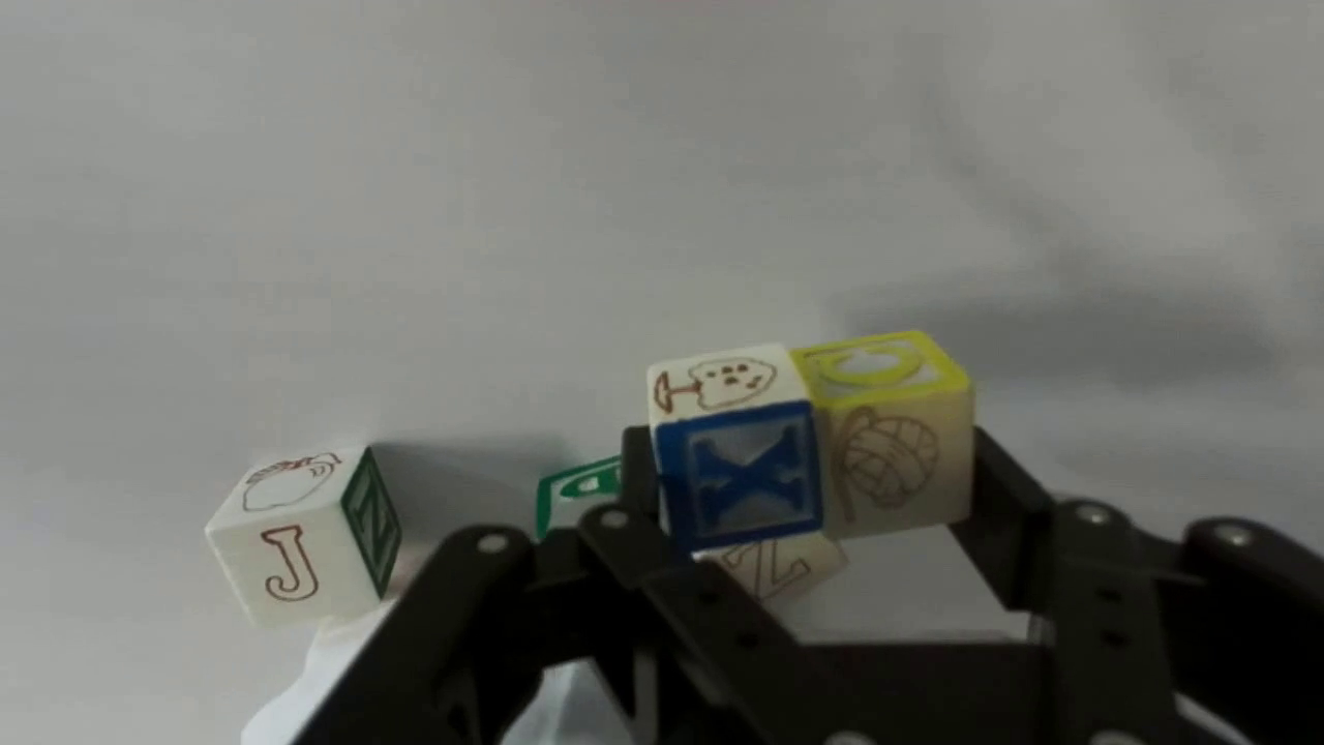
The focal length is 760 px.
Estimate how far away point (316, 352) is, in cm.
18.5
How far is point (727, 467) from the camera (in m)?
0.139
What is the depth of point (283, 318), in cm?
18.1
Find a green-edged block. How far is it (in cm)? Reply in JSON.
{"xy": [581, 487], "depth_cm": 19.7}
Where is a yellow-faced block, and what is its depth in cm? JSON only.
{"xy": [890, 386], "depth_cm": 14.3}
